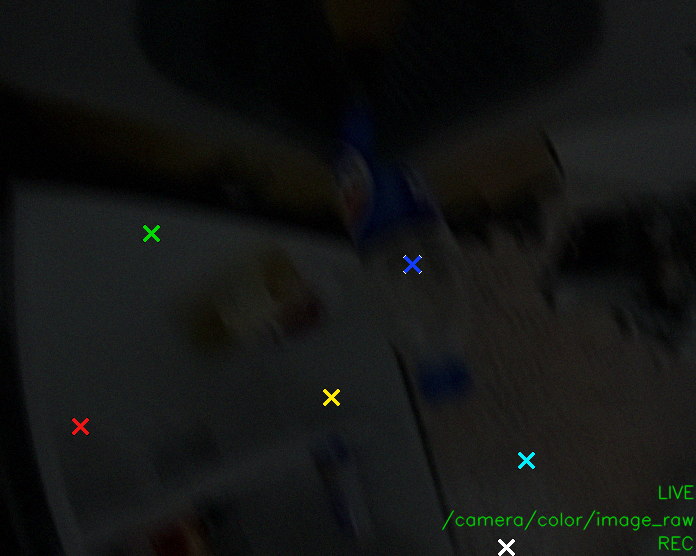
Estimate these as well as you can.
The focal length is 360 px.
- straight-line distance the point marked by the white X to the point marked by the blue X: 177 centimeters.
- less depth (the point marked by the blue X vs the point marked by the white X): The point marked by the blue X.
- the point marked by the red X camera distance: 32 centimeters.
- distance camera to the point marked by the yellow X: 50 centimeters.
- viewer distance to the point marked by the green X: 32 centimeters.
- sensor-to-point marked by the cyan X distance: 151 centimeters.
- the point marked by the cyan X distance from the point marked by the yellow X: 151 centimeters.
